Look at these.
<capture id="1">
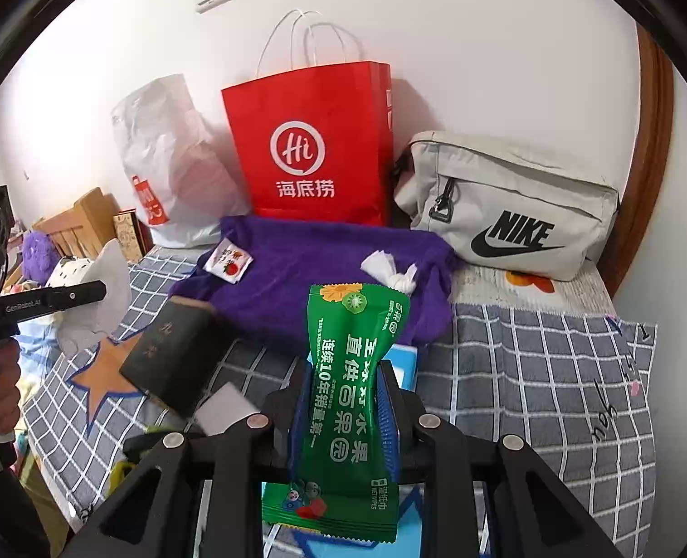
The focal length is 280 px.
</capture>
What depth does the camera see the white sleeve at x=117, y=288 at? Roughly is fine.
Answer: Maybe 21 cm.
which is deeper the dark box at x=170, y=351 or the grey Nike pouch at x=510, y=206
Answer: That's the grey Nike pouch.
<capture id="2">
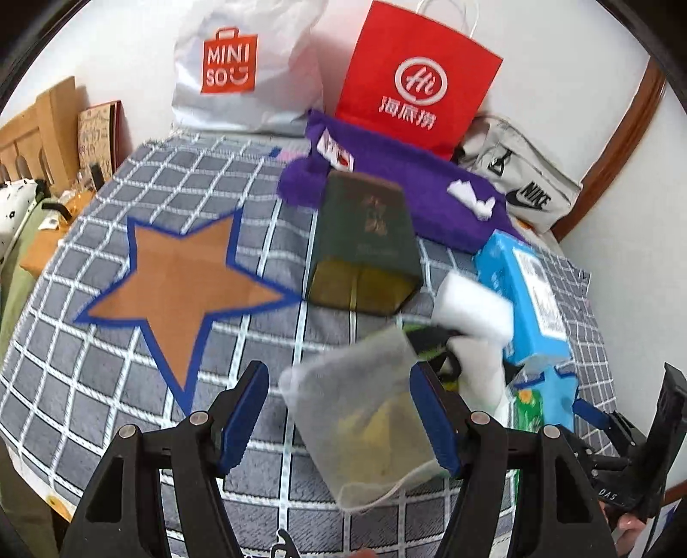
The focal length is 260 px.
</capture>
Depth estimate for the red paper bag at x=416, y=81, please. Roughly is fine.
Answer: The depth is 30 cm.
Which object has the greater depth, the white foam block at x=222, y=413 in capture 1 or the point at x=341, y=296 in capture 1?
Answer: I'd go with the white foam block at x=222, y=413 in capture 1.
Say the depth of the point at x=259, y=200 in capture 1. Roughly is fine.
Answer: The point at x=259, y=200 in capture 1 sits about 45 cm away.
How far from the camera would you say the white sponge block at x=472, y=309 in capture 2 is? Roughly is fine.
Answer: The white sponge block at x=472, y=309 in capture 2 sits about 21 cm away.
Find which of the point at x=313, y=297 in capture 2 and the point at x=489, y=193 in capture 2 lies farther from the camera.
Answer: My answer is the point at x=489, y=193 in capture 2.
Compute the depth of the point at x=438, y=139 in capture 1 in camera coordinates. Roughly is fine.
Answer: Roughly 32 cm.
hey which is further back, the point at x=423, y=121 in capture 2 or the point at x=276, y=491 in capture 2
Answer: The point at x=423, y=121 in capture 2, it's more distant.
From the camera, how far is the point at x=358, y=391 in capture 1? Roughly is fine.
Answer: 11 cm from the camera.
